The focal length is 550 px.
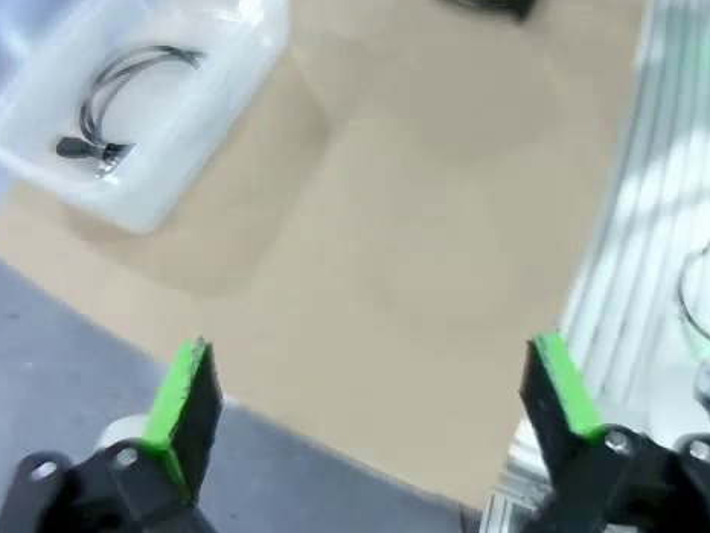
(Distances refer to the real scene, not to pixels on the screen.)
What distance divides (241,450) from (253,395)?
0.890 m

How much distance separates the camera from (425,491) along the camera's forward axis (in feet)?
1.345

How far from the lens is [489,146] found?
53.3 cm

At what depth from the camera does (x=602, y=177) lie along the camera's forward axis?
1.683ft

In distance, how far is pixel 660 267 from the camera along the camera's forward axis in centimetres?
62.7

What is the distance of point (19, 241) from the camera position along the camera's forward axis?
0.521 metres

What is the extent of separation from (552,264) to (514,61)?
0.250 metres

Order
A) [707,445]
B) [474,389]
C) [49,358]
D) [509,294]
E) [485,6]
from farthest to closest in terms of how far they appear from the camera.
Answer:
[49,358] → [485,6] → [509,294] → [474,389] → [707,445]

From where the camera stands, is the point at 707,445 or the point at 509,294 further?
the point at 509,294

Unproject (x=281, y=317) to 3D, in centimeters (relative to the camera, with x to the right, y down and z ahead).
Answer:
(-6.4, 4.4, 47.4)

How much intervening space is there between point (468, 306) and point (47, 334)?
4.589 feet

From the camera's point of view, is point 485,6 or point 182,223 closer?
point 182,223

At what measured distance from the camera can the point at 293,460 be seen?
1.233m

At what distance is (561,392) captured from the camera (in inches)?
4.56

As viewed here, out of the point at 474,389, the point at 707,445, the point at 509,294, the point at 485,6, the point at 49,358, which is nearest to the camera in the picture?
the point at 707,445

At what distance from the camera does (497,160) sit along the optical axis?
1.726 ft

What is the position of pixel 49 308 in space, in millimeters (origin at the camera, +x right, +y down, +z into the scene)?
(-908, 130, 1472)

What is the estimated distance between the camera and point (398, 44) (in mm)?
596

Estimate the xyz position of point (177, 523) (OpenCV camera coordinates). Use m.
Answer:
(-0.029, 0.042, 0.081)

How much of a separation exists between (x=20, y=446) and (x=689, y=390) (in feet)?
5.168

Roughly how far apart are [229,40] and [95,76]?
0.214m

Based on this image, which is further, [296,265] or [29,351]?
[29,351]

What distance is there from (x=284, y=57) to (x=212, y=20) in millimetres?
113
